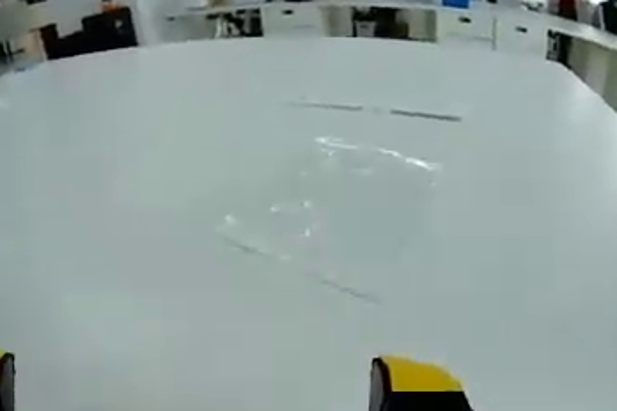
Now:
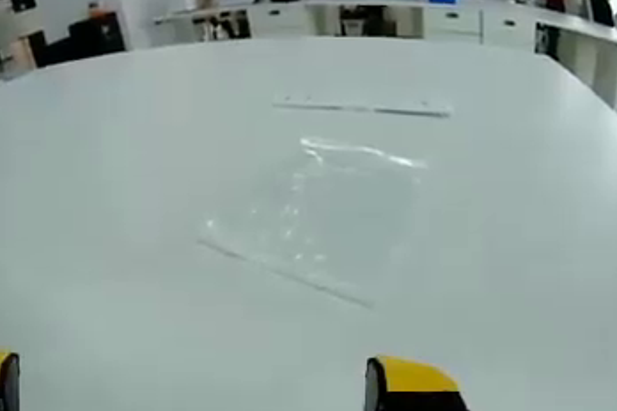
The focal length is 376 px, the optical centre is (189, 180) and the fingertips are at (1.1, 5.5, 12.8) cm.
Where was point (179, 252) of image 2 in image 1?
[190, 246]
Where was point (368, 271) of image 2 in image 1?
[378, 269]
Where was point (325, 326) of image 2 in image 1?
[333, 323]
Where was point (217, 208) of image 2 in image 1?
[228, 203]
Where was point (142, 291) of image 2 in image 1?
[151, 283]
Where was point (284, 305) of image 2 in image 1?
[294, 301]
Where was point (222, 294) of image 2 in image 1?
[231, 289]
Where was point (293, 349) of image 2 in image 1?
[301, 345]
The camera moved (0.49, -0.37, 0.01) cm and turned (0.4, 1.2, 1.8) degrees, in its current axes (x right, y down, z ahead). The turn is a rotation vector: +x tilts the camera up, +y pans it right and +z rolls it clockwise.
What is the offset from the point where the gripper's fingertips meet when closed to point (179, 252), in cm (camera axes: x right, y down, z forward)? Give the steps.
Same point in image 1: (190, 246)
Lens distortion: small
With the camera's turn undone = (190, 246) rotated by (-0.4, -1.2, -1.8) degrees = (184, 249)
Disparity in x = 184 - 179 = 5 px, too small to triangulate
Depth: about 33.7 cm
Right of the camera = (x - centre x) * depth / focal length = (179 - 189) * 33.7 / 376 = -0.9 cm
Down from the camera = (y - centre y) * depth / focal length = (252 - 180) * 33.7 / 376 = 6.5 cm
From the fingertips = (right, down, depth) - fingertips = (-0.9, 6.5, 33.7) - (1.1, 5.5, 12.8) = (-2.0, 1.0, 20.9) cm
Between the fingers? no
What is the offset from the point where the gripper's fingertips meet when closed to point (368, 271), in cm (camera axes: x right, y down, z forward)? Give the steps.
Same point in image 1: (378, 269)
Lens distortion: too large to triangulate
Depth: about 26.7 cm
Right of the camera: about 14.1 cm
Down from the camera: about 7.2 cm
From the fingertips = (right, down, depth) - fingertips = (14.1, 7.2, 26.7) - (1.1, 5.5, 12.8) = (13.0, 1.7, 13.9) cm
Between the fingers? no
